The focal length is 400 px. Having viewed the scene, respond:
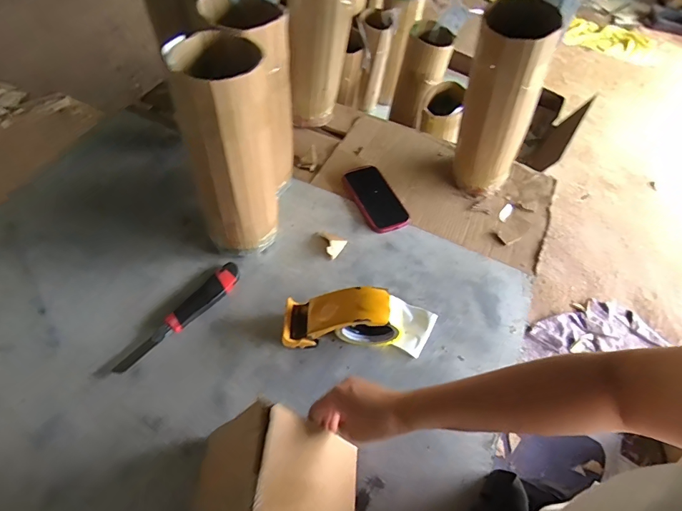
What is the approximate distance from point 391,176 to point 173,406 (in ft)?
1.818

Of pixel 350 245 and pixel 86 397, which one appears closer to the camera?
pixel 86 397

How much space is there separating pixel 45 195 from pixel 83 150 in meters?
0.120

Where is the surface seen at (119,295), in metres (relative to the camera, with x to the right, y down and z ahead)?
(-0.349, 0.063, 0.626)

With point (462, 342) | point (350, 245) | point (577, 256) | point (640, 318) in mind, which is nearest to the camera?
point (462, 342)

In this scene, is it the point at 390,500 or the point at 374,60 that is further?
the point at 374,60

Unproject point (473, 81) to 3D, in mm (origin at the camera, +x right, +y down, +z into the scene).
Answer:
(202, -267, 606)

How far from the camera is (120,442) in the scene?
1.693 ft

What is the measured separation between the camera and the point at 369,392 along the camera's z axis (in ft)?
1.339

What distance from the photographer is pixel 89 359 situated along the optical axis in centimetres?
57.3

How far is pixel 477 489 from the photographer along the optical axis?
50.2 centimetres

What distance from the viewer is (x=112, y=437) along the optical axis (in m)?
0.519

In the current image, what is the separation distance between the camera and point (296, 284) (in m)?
0.661

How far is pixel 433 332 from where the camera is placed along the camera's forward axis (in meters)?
0.610

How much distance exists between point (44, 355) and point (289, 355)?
35.4cm

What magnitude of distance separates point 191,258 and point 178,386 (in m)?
0.210

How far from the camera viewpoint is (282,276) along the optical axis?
2.192 ft

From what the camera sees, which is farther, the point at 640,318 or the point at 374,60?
the point at 640,318

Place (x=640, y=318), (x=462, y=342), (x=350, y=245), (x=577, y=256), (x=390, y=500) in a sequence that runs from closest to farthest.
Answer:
(x=390, y=500) < (x=462, y=342) < (x=350, y=245) < (x=640, y=318) < (x=577, y=256)

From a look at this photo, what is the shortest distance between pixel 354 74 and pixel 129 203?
2.398ft

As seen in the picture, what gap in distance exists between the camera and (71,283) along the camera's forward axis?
639mm

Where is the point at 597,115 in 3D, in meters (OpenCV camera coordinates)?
(1.344, -0.733, 2.081)

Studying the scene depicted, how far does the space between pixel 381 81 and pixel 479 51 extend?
2.710 ft
